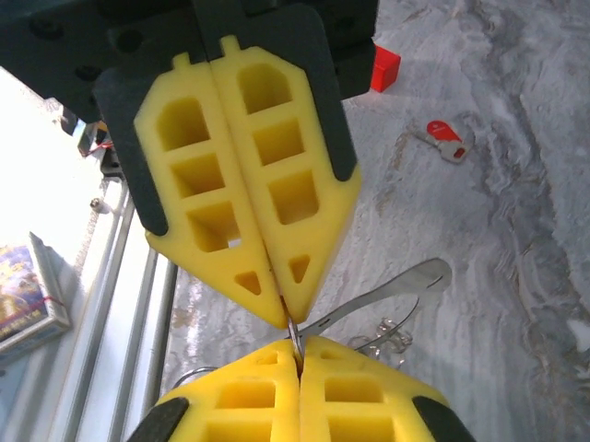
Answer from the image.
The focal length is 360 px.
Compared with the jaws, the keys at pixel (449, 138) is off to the right.
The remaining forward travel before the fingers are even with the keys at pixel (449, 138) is 27.4 centimetres.
